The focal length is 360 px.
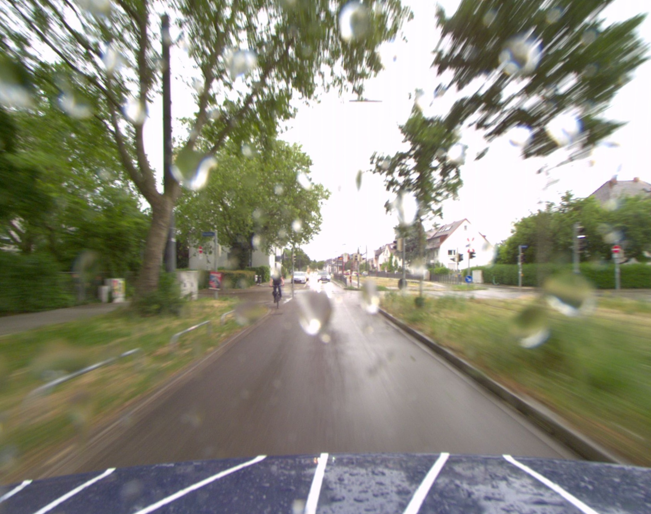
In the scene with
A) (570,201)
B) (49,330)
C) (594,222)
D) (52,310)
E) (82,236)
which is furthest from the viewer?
(570,201)

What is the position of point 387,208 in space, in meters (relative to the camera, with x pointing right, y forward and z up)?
(1.94, 11.35, 1.50)

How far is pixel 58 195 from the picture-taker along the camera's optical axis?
1845 cm

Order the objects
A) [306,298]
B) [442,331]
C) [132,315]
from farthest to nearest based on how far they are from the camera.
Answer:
1. [306,298]
2. [132,315]
3. [442,331]

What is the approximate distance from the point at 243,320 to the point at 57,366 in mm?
6451

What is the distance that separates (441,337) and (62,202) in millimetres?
16652

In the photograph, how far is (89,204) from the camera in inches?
651

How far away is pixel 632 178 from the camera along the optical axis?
4439 cm

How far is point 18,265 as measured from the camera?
10.9 m

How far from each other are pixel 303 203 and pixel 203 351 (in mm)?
26384

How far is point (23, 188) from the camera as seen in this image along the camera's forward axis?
387 inches

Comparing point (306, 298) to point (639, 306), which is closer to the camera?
point (639, 306)

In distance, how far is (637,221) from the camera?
1077 inches

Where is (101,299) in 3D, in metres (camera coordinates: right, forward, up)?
(-9.24, 14.61, -1.80)

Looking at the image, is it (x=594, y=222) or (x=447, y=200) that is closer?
(x=447, y=200)

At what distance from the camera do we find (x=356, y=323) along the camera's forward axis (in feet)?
36.2

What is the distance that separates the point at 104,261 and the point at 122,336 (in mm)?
8661

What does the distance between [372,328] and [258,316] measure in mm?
5197

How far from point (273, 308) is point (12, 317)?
9284 mm

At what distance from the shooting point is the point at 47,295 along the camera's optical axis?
1187 centimetres

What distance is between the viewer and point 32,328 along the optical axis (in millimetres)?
9095

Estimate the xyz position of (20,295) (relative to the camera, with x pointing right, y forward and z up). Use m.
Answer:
(-9.42, 10.91, -1.20)

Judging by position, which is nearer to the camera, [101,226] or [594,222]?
[101,226]
